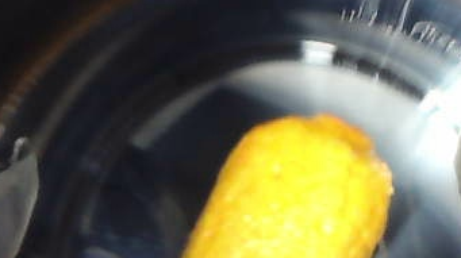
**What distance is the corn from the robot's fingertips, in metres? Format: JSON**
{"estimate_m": 0.018}

